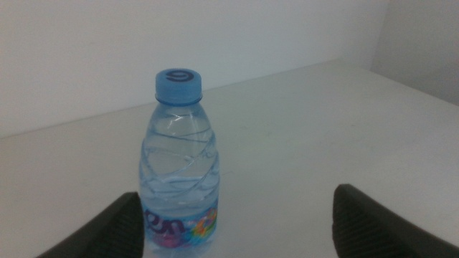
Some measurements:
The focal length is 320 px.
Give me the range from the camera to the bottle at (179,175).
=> About 23.0 cm
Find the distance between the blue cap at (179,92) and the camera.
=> About 21.2 cm
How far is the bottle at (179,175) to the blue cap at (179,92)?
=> About 6.0 cm
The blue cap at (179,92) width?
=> About 3.0 cm
